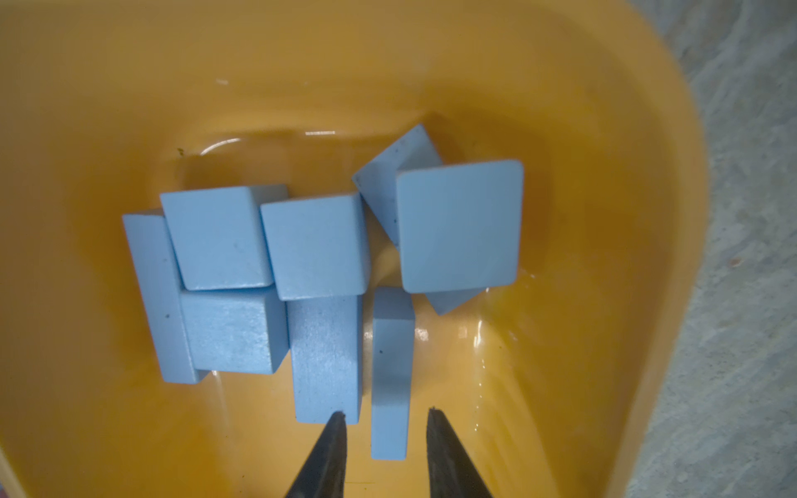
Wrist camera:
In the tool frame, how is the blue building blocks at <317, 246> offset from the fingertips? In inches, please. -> left 0.9 in / up 2.1 in / forward 0.7 in
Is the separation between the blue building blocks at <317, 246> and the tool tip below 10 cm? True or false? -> true
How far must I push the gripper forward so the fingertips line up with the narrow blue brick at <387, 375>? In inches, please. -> 0.5 in
